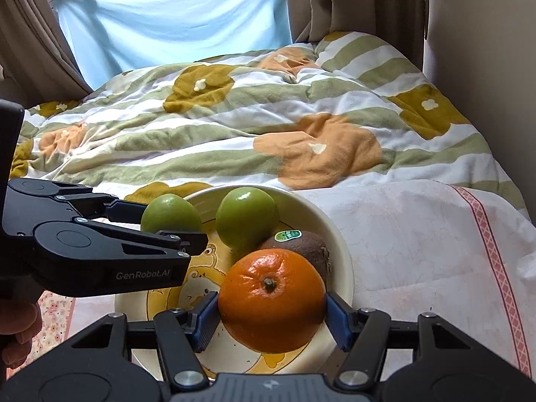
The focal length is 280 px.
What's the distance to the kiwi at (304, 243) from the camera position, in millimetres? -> 208 mm
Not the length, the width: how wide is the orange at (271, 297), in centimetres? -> 4.9 cm
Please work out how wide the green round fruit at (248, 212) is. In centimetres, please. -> 5.4 cm
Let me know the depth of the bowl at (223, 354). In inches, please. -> 8.1 in
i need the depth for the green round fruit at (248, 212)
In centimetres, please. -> 22.9 cm
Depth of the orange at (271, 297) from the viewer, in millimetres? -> 117 mm
